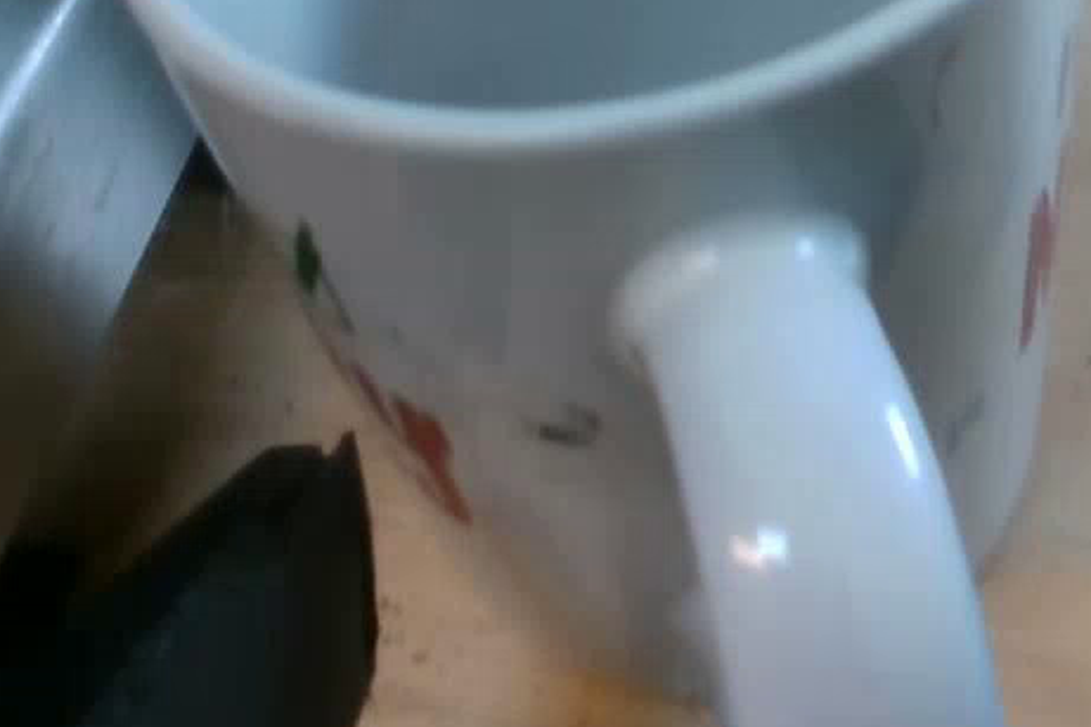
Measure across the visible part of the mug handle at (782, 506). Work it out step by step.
True span ≈ 1.7 cm
Opposite edges: (688, 533), (935, 465)
Apparent span = √((935 − 688)² + (533 − 465)²) = 256 px
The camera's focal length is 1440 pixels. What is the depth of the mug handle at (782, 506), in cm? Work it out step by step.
Depth = focal length × true span ÷ apparent span = 1440 × 1.7 ÷ 256 = 9.6 cm
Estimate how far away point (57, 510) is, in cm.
19.3
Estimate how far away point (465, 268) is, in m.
0.107
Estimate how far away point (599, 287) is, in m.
0.107
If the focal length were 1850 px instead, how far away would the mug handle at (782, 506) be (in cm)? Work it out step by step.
Depth = focal length × true span ÷ apparent span = 1850 × 1.7 ÷ 256 = 12.3 cm
